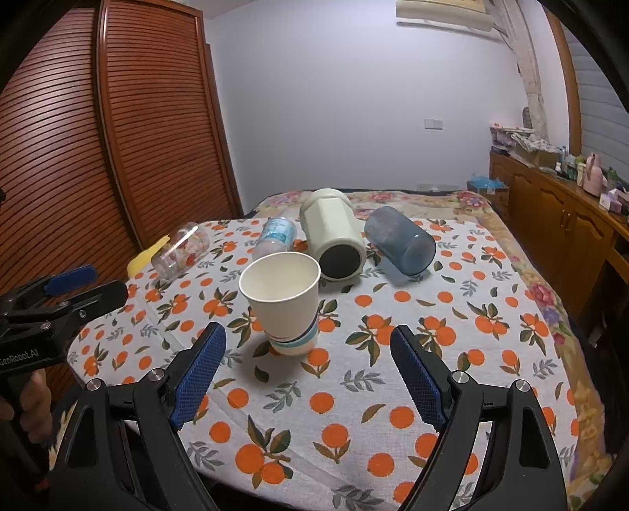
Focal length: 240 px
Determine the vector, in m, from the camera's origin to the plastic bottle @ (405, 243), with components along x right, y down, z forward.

(0.120, -0.021, 0.283)

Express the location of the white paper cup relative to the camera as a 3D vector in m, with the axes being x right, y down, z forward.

(-0.028, 0.023, 0.230)

